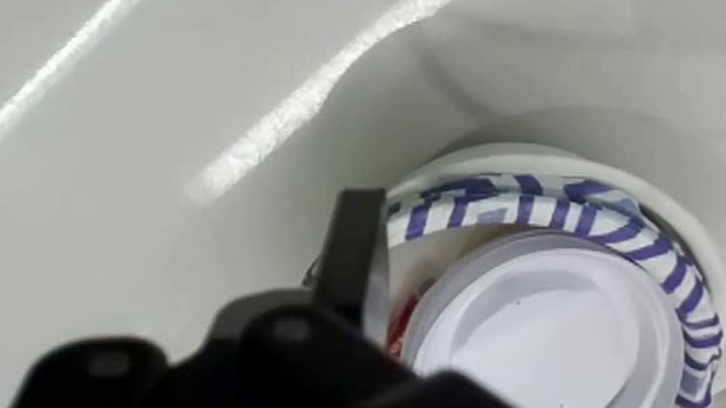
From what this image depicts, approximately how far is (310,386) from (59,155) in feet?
0.979

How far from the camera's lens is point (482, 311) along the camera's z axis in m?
0.340

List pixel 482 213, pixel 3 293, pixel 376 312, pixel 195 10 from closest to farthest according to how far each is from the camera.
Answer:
pixel 376 312
pixel 482 213
pixel 195 10
pixel 3 293

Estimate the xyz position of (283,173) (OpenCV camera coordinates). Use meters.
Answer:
(-0.029, -0.012, 0.388)

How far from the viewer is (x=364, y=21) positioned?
34.8 cm

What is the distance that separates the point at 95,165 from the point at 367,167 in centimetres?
9.9

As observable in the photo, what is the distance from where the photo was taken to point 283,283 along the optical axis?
16.55 inches

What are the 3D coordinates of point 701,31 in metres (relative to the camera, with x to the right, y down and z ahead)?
(0.119, -0.060, 0.346)

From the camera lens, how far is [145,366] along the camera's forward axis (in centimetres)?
11.3

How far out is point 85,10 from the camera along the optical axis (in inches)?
13.77

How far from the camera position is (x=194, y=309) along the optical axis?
0.429 meters

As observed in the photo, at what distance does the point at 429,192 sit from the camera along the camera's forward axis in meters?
0.317

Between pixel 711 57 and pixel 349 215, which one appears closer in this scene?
pixel 349 215

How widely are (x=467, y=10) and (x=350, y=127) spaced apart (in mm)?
63

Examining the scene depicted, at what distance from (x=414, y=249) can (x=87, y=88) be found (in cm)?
12.8

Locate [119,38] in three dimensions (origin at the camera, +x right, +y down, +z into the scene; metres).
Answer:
(-0.083, -0.057, 0.355)

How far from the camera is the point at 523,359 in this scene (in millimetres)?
354

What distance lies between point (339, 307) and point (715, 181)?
0.294 meters

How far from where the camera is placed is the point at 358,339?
0.383 feet

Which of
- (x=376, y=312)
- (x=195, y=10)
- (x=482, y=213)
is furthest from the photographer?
(x=195, y=10)

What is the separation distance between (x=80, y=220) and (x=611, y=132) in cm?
20.3

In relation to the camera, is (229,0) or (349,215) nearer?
(349,215)
